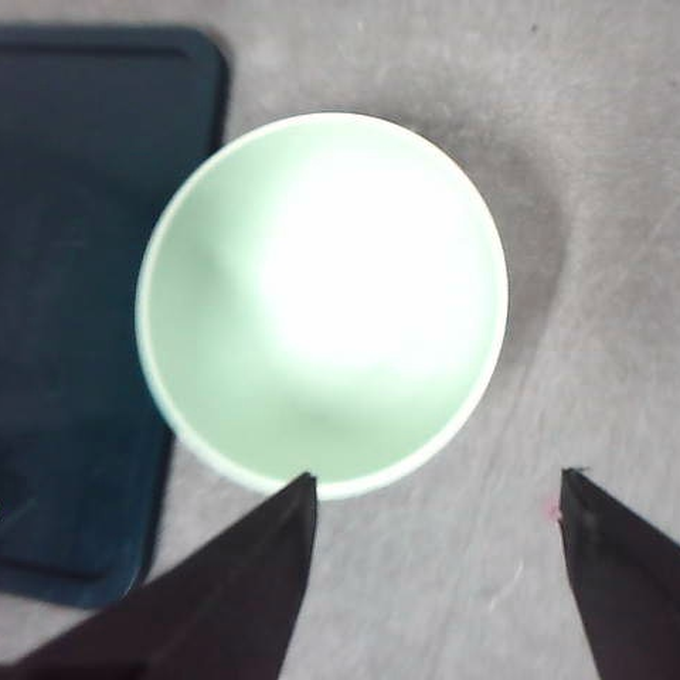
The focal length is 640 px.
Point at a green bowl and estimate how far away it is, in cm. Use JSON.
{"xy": [325, 284], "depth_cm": 28.9}
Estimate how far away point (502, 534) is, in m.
0.263
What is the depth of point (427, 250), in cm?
27.7
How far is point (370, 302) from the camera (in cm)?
28.4
